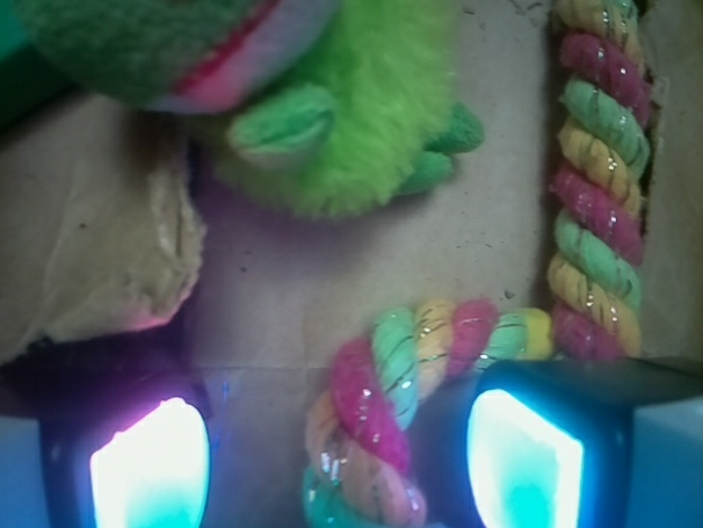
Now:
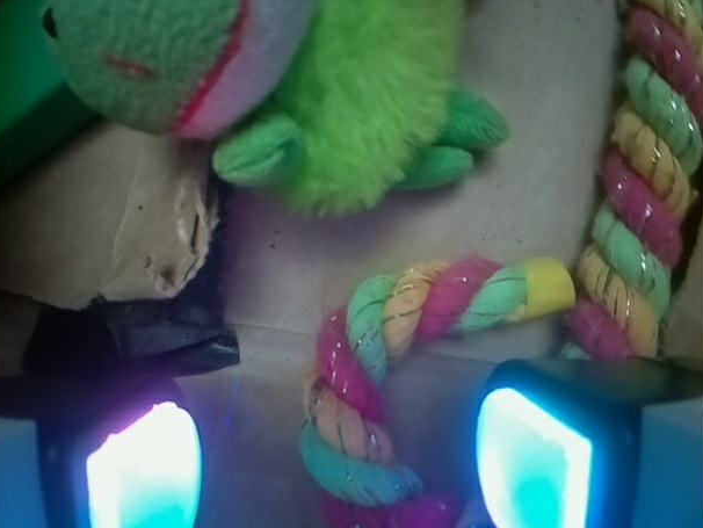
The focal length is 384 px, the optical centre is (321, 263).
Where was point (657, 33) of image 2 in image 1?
moved
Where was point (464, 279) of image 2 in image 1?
moved
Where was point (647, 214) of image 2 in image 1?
moved
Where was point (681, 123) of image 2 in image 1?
moved
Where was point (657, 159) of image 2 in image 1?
moved
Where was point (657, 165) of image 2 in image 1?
moved
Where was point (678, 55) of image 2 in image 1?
moved
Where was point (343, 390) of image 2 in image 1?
moved
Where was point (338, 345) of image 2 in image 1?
moved
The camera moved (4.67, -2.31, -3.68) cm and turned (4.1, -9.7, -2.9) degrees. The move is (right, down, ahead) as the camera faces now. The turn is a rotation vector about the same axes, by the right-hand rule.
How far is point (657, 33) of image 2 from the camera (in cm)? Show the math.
In image 1: it moved, so can't triangulate
Estimated depth ≈ 7.2 cm
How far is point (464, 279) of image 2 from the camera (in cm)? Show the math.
In image 1: it moved, so can't triangulate
Estimated depth ≈ 9.1 cm
